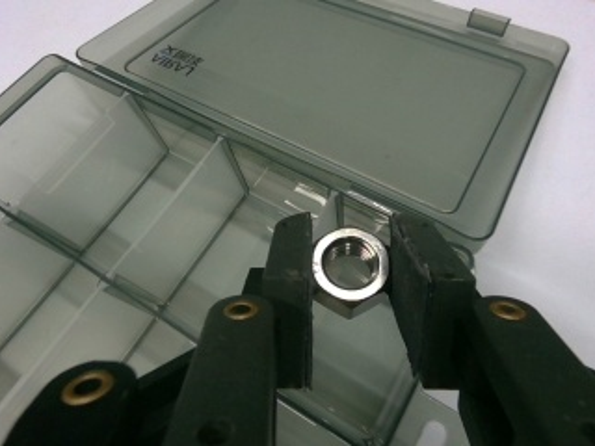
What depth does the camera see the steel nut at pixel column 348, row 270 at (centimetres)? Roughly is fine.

10

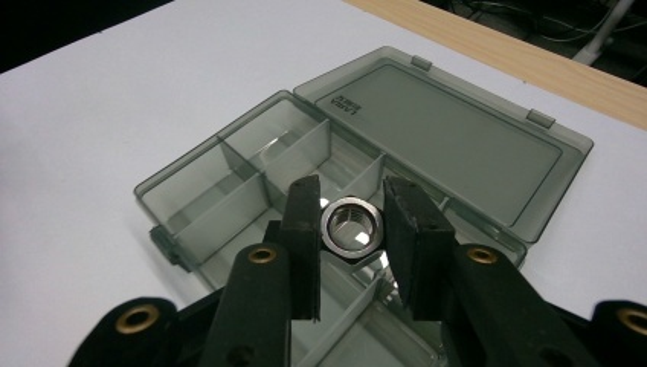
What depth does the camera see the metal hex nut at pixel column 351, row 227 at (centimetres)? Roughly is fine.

10

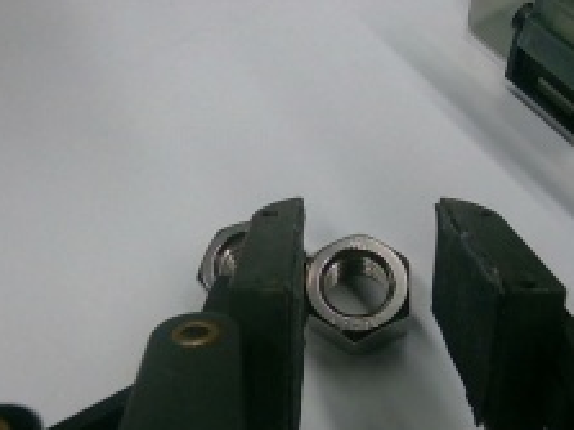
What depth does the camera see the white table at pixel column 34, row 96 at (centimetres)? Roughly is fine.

17

